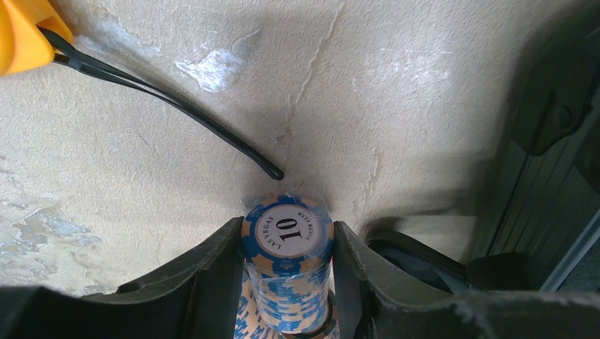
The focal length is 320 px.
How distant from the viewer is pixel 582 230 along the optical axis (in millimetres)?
81

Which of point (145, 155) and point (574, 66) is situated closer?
point (574, 66)

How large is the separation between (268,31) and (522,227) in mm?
110

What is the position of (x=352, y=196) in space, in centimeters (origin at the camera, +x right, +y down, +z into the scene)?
(2.5, 1.3, 15.0)

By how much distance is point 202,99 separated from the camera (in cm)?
11.5

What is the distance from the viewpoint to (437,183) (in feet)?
0.47

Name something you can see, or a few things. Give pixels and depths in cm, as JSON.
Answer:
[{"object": "yellow tape measure", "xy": [16, 29], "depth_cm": 8.3}]

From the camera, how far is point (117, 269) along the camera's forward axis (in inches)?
7.97

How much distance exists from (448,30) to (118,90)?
0.11 metres

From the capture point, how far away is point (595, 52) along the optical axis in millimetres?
71

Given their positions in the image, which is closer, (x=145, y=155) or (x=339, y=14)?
(x=339, y=14)

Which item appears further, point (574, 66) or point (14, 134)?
point (14, 134)

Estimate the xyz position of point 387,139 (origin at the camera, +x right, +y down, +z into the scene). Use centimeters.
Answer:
(3.5, -1.2, 12.6)

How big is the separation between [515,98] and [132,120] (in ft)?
0.47

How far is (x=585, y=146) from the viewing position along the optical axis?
0.08 m

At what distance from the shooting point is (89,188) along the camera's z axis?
0.15m

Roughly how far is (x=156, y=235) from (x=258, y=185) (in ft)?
0.24

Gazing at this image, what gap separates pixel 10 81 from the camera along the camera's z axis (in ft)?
0.37
